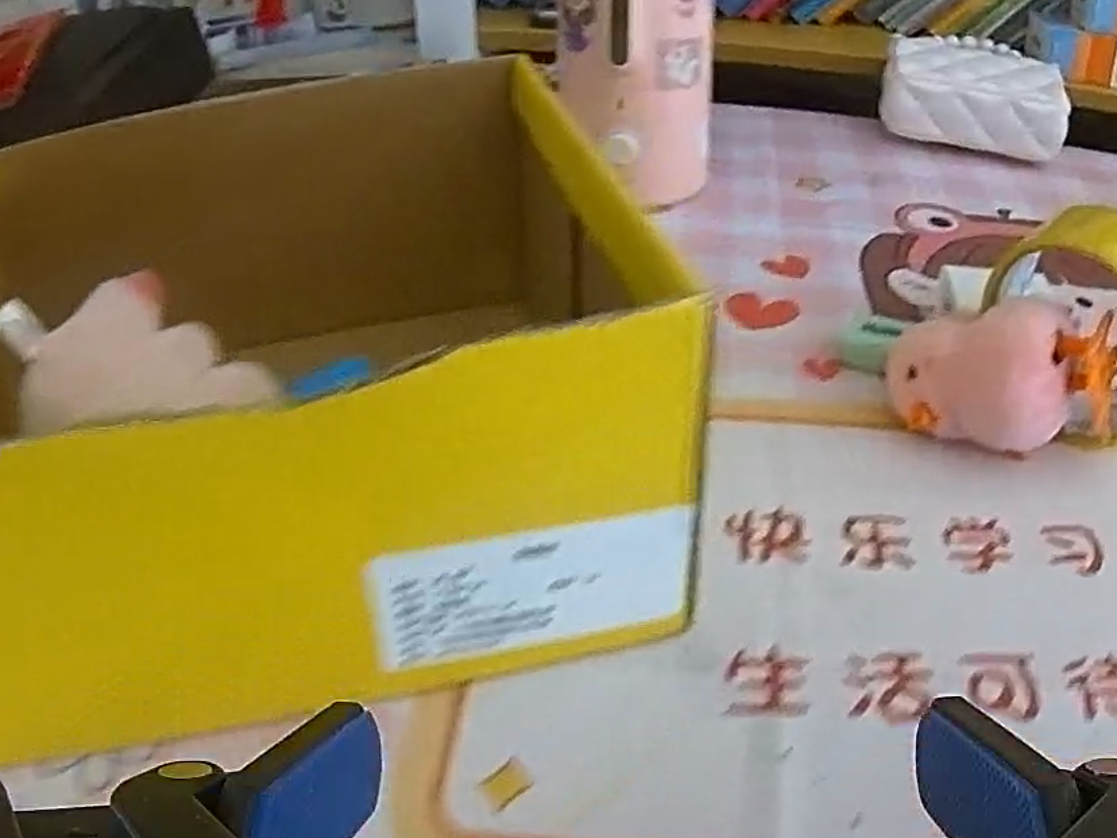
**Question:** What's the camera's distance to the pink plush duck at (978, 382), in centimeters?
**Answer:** 34.8 cm

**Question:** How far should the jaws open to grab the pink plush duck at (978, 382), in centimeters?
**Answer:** 4.9 cm

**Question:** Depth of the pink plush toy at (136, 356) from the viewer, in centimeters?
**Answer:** 29.6 cm

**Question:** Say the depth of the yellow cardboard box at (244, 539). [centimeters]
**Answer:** 22.7 cm

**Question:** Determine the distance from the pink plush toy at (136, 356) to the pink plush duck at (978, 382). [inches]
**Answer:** 11.4 in

